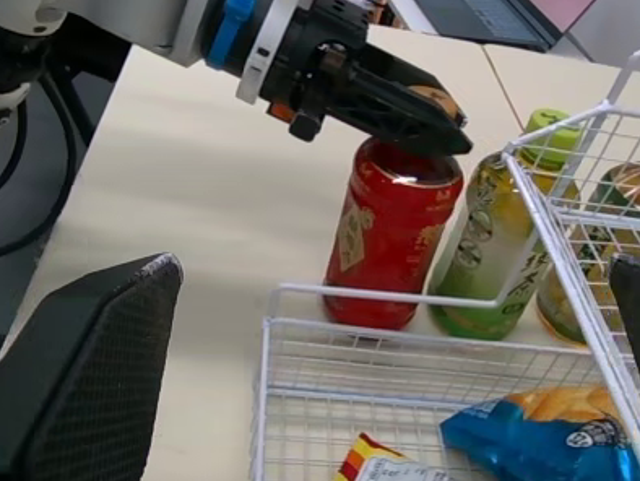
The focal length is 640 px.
Of the two, the surface at <517, 411> and the surface at <450, 407>, the farther is the surface at <450, 407>.
Seen from the camera, the surface at <60, 304> lies at a depth of 7.6 cm.
The z-distance from the camera to the surface at <535, 283> is 39.3 cm.
The surface at <379, 335> is at a depth of 37.2 cm.
From where the picture was taken, the surface at <520, 329> is about 43.7 cm away.
The range from the camera to the surface at <345, 439> is 35.7 cm.
The direct distance between the surface at <520, 329> and the surface at <345, 439> works out to 15.6 cm.
